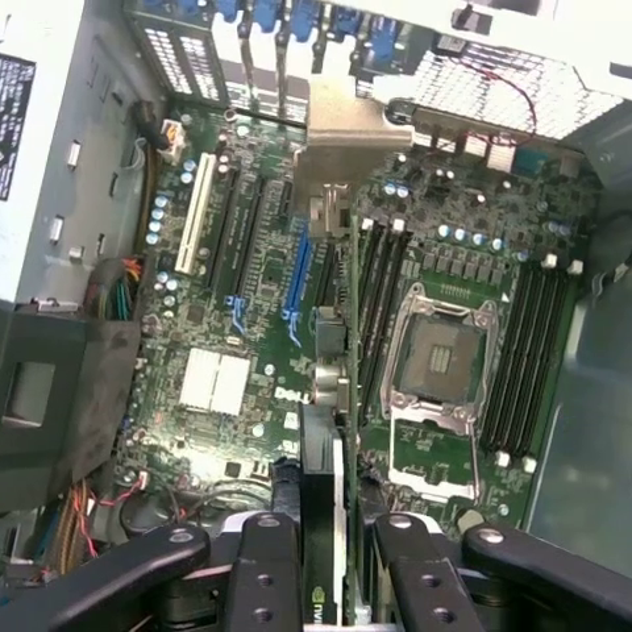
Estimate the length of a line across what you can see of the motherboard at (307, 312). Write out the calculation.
Physical span ≈ 30.7 cm
Edges: (152, 291), (562, 348)
Span in the image = sqrt((562 - 152)^2 + (348 - 291)^2) = 414 px
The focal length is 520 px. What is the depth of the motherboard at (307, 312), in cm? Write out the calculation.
Distance = focal length * physical span / span in the image = 520 * 30.7 / 414 = 38.6 cm
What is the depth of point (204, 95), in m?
0.360
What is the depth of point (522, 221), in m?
0.385
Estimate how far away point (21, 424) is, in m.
0.247
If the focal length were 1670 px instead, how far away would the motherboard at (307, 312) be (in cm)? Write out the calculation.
Distance = focal length * physical span / span in the image = 1670 * 30.7 / 414 = 123.8 cm
